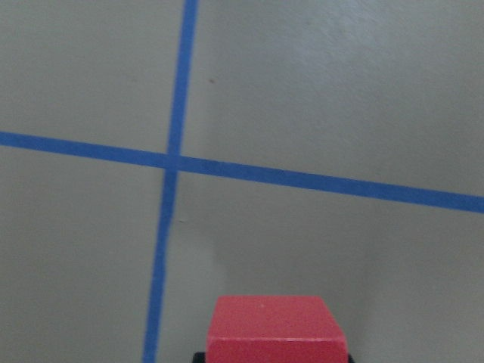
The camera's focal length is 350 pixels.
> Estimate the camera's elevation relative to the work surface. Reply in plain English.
The lens's height over the work surface is 257mm.
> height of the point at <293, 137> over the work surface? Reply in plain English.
Measured up from the work surface, the point at <293, 137> is at 0mm.
